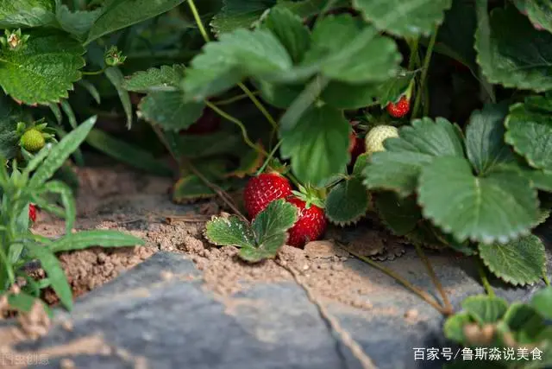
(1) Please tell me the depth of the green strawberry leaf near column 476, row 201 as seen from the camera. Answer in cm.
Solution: about 62.7cm
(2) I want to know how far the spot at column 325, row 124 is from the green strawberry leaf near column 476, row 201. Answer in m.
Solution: about 0.113m
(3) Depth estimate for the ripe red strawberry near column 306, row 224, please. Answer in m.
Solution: about 0.727m
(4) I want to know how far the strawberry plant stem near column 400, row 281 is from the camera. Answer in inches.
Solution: about 26.7in
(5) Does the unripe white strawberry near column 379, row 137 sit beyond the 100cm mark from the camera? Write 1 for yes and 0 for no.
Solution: 0
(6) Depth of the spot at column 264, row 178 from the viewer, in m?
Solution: about 0.753m
